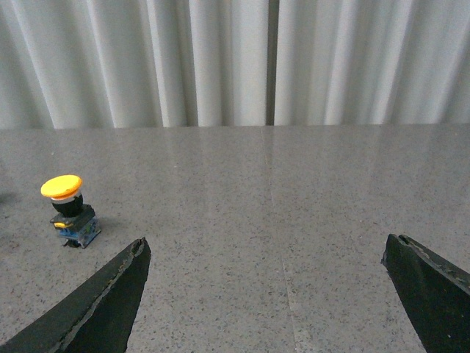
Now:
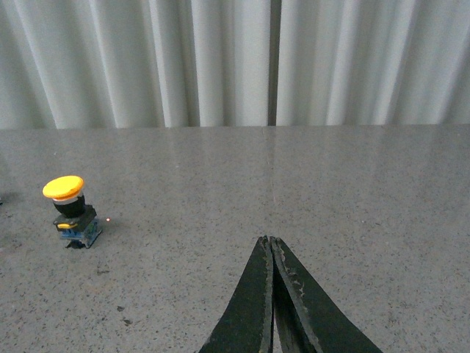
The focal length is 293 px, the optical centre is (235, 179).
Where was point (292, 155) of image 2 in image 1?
[290, 155]
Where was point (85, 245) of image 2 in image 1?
[81, 245]
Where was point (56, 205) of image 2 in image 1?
[54, 204]
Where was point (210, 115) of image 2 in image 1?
[208, 115]
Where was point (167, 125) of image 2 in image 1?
[165, 125]
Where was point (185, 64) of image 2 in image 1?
[183, 64]
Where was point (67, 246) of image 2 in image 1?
[64, 246]
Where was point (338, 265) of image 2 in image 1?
[336, 265]
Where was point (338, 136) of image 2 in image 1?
[336, 135]
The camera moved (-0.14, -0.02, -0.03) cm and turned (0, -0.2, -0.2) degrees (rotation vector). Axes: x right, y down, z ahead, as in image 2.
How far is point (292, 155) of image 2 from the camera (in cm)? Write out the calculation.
Match in image 1: (290, 155)
Lens distortion: small
With the camera's turn undone = (290, 155) rotated by (0, 0.2, 0.2) degrees = (291, 155)
Disparity in x = 291 - 292 = -1 px, too small to triangulate
Estimated depth ≈ 53.8 cm
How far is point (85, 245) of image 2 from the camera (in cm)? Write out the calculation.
Match in image 1: (81, 245)
Lens distortion: small
With the camera's turn undone = (81, 245) rotated by (0, 0.2, 0.2) degrees = (82, 244)
Disparity in x = 82 - 85 = -3 px, too small to triangulate
Estimated depth ≈ 32.8 cm
